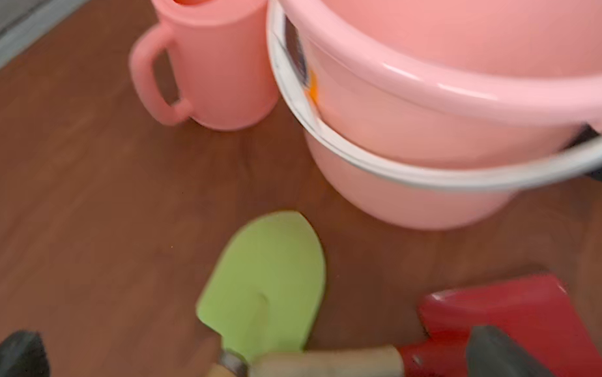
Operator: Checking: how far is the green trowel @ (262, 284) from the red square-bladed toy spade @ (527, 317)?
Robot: Approx. 171 millimeters.
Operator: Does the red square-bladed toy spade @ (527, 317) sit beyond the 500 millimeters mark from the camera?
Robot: No.
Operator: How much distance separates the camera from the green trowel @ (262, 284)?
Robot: Approx. 327 millimeters.
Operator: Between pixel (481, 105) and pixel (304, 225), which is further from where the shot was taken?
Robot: Pixel (304, 225).
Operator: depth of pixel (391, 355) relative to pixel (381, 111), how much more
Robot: Approx. 83 millimeters.
